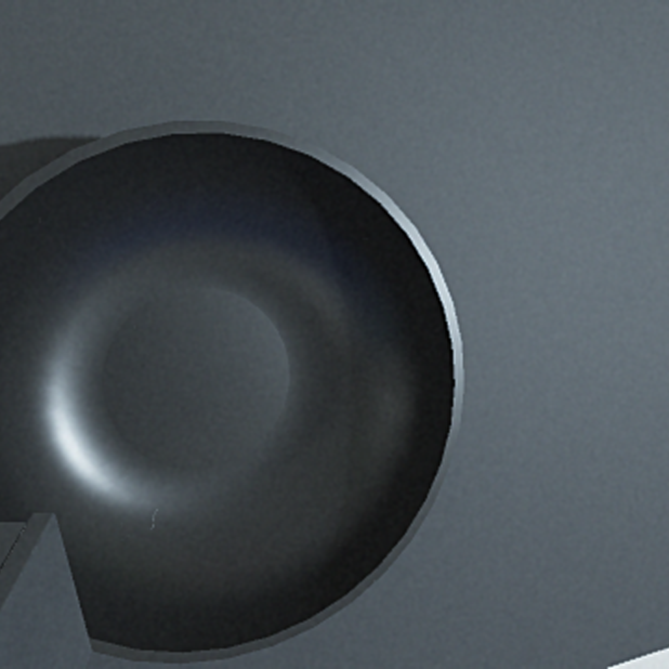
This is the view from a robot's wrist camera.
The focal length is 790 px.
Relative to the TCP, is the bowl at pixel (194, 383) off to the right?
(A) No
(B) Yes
(A) No
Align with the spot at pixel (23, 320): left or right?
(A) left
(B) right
(A) left
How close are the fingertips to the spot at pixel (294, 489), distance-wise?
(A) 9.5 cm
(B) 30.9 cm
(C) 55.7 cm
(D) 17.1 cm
(D) 17.1 cm
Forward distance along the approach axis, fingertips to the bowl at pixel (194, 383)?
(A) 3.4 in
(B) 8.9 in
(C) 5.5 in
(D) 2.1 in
(C) 5.5 in
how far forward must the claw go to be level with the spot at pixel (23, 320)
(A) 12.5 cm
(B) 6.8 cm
(A) 12.5 cm
